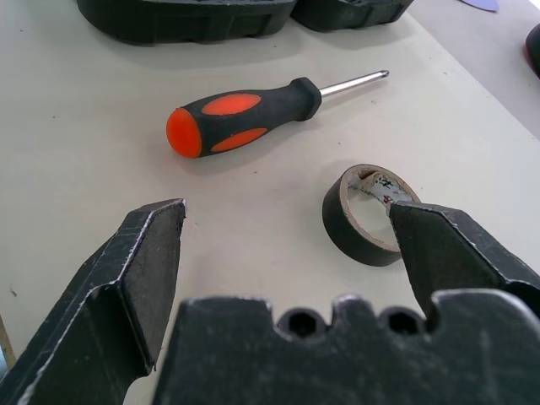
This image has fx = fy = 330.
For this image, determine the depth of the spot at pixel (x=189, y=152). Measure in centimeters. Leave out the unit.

15

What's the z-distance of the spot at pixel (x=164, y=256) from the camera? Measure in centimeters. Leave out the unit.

8

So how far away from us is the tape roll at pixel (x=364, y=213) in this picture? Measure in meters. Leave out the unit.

0.17

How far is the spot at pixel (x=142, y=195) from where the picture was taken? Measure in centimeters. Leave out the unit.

13

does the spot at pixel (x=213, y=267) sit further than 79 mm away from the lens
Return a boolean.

true

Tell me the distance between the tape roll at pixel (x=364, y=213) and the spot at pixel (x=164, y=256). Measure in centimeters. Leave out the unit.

12

